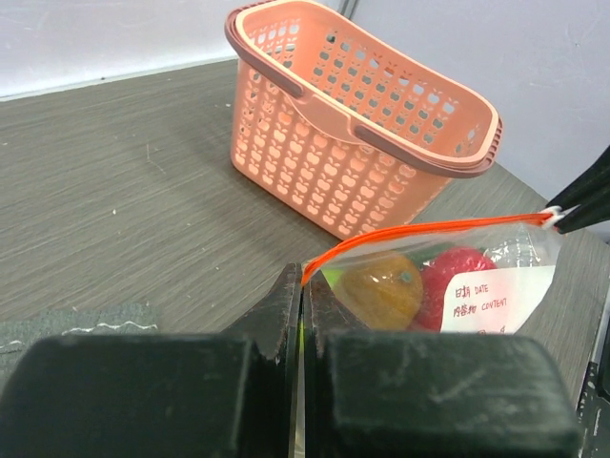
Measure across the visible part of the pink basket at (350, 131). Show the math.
Real span ≈ 23.6 cm
Edges: (293, 207), (386, 45)
Span in pixels = √((386 - 293)² + (207 - 45)²) = 187 px
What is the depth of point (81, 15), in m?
0.477
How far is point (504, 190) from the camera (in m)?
0.669
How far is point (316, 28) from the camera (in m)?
0.480
